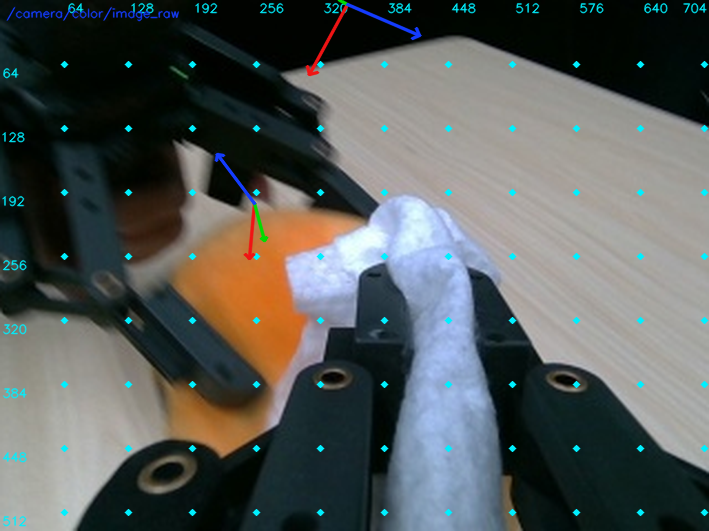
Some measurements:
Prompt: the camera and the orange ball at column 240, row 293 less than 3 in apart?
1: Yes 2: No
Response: 2

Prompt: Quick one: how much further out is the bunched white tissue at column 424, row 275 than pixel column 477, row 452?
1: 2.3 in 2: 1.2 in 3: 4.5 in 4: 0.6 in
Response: 2

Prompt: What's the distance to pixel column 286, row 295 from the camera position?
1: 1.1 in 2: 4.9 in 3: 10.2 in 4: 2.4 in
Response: 2

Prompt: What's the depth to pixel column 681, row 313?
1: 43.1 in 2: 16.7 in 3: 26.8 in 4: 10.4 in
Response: 4

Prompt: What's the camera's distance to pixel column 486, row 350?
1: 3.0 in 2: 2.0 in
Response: 1

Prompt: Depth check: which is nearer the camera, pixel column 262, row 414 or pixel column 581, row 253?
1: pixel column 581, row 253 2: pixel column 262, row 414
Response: 2

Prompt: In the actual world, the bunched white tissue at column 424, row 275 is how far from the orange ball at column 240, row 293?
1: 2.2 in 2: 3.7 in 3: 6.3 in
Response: 1

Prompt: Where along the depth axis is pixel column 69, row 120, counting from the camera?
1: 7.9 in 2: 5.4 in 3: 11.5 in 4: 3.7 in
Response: 2

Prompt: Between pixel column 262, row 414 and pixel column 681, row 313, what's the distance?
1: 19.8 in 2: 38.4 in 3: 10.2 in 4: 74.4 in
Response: 3

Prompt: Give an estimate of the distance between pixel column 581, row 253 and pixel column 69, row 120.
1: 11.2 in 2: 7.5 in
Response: 1

